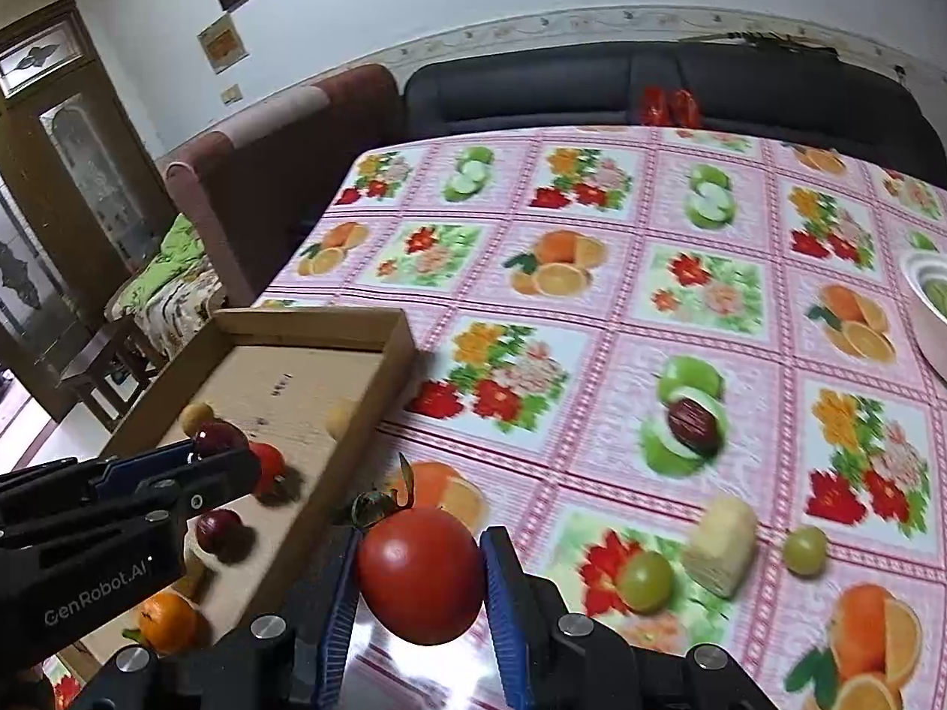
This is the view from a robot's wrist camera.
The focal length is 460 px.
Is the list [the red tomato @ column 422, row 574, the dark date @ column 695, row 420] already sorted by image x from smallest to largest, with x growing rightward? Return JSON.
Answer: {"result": "yes"}
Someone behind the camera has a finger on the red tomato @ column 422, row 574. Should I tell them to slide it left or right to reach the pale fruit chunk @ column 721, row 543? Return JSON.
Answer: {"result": "right"}
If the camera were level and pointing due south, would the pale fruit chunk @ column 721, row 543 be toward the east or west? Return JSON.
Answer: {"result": "west"}
